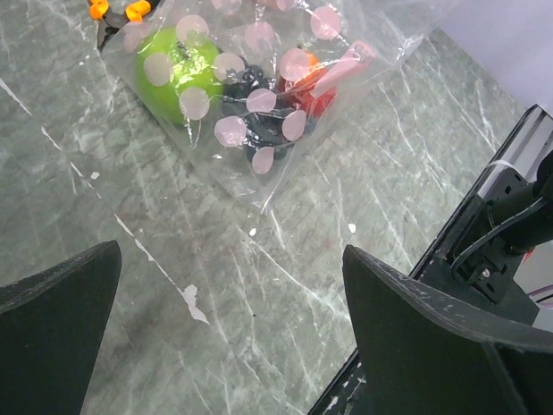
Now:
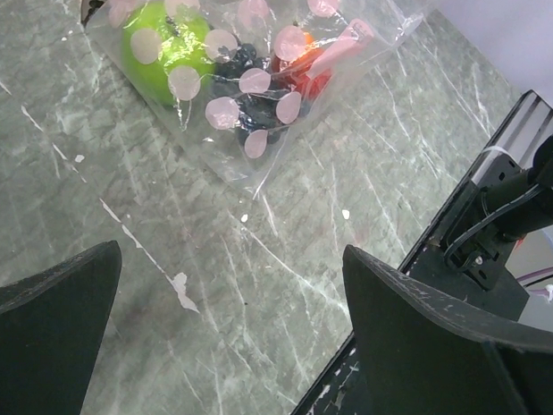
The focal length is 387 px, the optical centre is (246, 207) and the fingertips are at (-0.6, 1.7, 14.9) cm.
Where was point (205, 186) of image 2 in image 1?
[214, 201]
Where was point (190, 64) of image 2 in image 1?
[200, 86]
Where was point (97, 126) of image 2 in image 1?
[112, 145]
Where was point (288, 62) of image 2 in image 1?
[292, 82]
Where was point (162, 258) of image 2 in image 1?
[173, 270]
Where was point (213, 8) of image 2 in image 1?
[221, 33]
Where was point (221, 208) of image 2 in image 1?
[230, 222]
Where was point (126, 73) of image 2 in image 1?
[139, 95]
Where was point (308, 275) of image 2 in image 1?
[315, 287]
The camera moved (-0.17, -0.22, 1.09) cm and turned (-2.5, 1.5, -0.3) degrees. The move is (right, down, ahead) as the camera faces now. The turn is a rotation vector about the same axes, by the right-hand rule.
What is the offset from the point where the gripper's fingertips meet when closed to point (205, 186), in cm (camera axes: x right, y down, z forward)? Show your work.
Match in image 1: (214, 201)
Lens distortion: small
Corrected for the turn = (214, 201) rotated by (2.5, -1.5, 0.3) degrees = (204, 184)
Disparity in y = 184 - 186 = -2 px, too small to triangulate
Depth ≈ 33.4 cm
Right of the camera = (x - centre x) · depth / focal length = (205 - 246) · 33.4 / 387 = -3.5 cm
Down from the camera = (y - centre y) · depth / focal length = (186 - 207) · 33.4 / 387 = -1.8 cm
From the fingertips = (right, down, depth) - fingertips = (-3.5, -1.8, 33.4) - (-0.6, 1.7, 14.9) = (-2.9, -3.5, 18.5) cm
Between the fingers? no
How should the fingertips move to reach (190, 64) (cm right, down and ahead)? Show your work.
Match in image 1: (200, 86)
Lens distortion: small
Corrected for the turn = (200, 86) rotated by (2.5, -1.5, 0.3) degrees = (190, 66)
Disparity in y = 66 - 64 = 2 px, too small to triangulate
Depth ≈ 28.9 cm
Right of the camera = (x - centre x) · depth / focal length = (190 - 246) · 28.9 / 387 = -4.2 cm
Down from the camera = (y - centre y) · depth / focal length = (64 - 207) · 28.9 / 387 = -10.7 cm
From the fingertips = (right, down, depth) - fingertips = (-4.2, -10.7, 28.9) - (-0.6, 1.7, 14.9) = (-3.6, -12.4, 14.0) cm
Between the fingers? no
